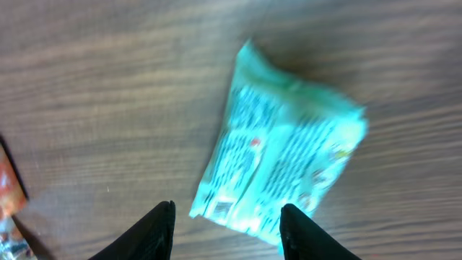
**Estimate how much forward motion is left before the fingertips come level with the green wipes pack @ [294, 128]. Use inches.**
1.8 inches.

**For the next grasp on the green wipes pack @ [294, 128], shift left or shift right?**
Right.

